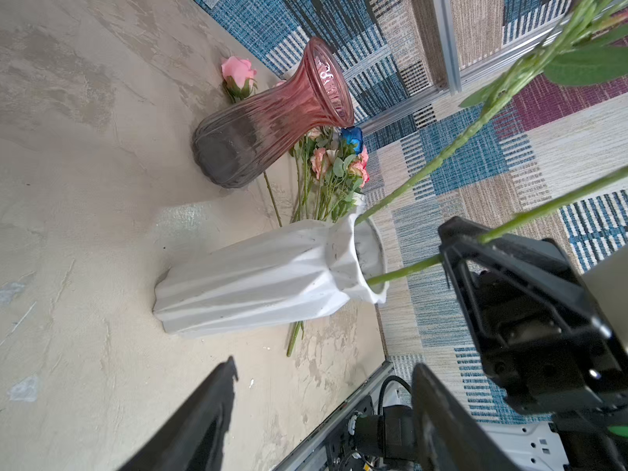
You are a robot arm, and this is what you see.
**Question:** Give an estimate of the distance between the white ribbed vase at pixel 267,277 and the spot at 168,388.
A) 741 mm
B) 185 mm
C) 1483 mm
D) 371 mm
**Answer:** B)

**Question:** what is distance of the spot at 188,448 to the camera
A) 63 mm
B) 18 mm
C) 33 mm
**Answer:** A)

**Question:** I need to know: is the white ribbed vase at pixel 267,277 over 400 mm from the camera?
A) No
B) Yes
**Answer:** A)

**Question:** Determine the distance from the spot at 161,418 to the spot at 82,148.
A) 153 mm
B) 467 mm
C) 87 mm
D) 267 mm
**Answer:** D)

**Question:** depth check: the spot at 509,382 beyond the spot at 213,218?
A) No
B) Yes
**Answer:** A)

